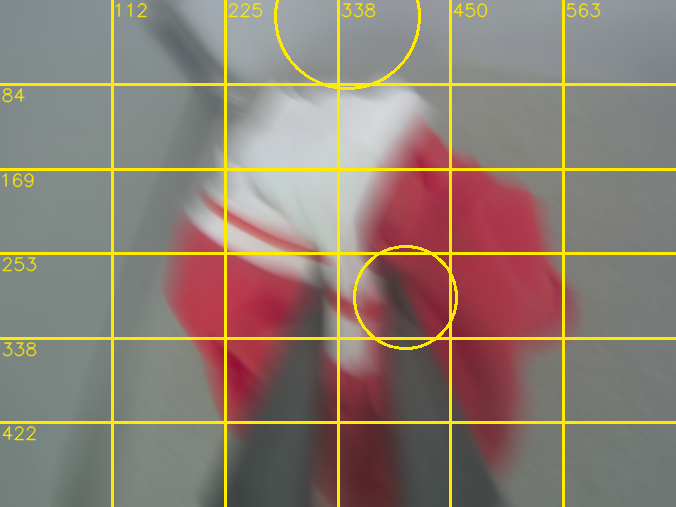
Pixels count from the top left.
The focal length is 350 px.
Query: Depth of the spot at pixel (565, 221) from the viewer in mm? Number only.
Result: 229
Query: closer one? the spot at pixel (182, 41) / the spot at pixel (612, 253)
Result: spot at pixel (612, 253)
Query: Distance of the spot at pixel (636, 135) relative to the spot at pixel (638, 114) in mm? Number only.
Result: 23
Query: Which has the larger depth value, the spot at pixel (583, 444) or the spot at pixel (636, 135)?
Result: spot at pixel (636, 135)
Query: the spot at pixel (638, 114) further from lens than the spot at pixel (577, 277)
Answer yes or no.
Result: Yes.
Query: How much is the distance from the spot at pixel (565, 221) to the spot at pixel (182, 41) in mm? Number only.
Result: 580
